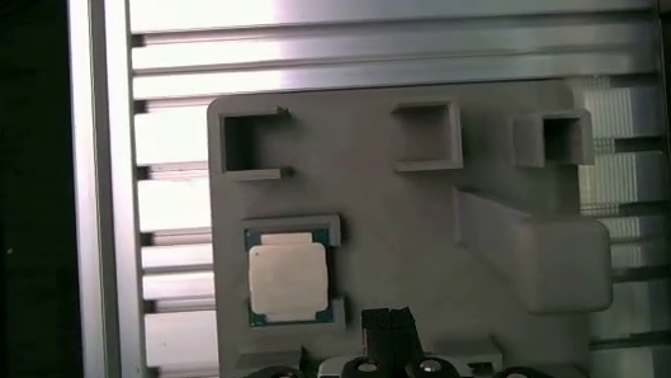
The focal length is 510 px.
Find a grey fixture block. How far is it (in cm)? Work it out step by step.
Pixel: (553, 258)
Edges: (521, 300), (539, 217)
Span in the image = √((539 − 521)² + (300 − 217)²) = 85 px
Actual span ≈ 2.8 cm
Distance from the camera = focal length × actual span ÷ span in the image = 510 × 2.8 ÷ 85 = 16.8 cm
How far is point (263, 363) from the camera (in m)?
0.280
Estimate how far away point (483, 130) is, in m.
0.300
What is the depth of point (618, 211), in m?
0.306
